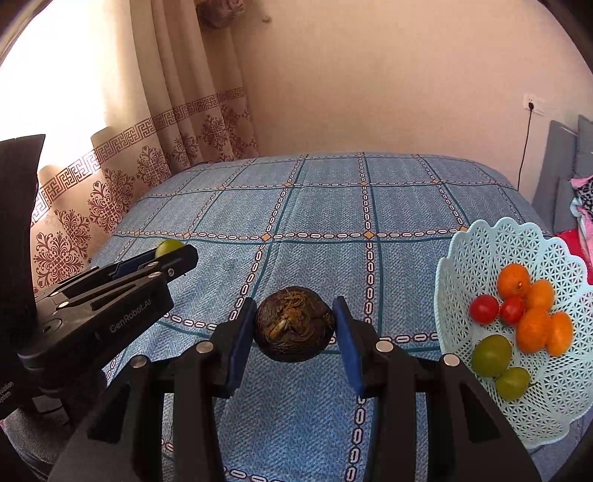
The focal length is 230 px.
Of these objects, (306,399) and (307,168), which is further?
(307,168)

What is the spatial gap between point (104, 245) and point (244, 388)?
0.389m

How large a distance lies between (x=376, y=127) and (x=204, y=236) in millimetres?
965

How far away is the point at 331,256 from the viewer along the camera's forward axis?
0.249 metres

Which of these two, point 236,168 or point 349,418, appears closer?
point 349,418

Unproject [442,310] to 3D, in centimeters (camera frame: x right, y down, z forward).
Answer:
(9.8, 4.6, 12.7)

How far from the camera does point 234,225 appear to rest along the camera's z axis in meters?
0.315

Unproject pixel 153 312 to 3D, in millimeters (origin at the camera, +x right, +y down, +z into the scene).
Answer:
(-65, 32, 86)

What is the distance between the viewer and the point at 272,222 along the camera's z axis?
0.307m

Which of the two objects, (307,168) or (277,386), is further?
(307,168)

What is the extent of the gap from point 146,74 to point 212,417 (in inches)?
28.84

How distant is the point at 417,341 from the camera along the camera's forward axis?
0.158 meters

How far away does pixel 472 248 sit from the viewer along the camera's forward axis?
6.68 inches

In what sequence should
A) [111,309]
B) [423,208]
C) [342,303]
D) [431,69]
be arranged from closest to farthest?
[111,309] < [342,303] < [423,208] < [431,69]

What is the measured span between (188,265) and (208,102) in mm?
752

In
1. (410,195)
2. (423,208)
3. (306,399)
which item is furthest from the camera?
(410,195)

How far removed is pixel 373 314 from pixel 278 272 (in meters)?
0.107

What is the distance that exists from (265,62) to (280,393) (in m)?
1.173

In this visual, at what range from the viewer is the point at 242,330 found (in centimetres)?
9.1

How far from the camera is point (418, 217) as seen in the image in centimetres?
26.7

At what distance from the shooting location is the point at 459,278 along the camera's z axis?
0.163m

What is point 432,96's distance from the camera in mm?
757

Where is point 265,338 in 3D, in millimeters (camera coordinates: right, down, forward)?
(-14, 45, 100)
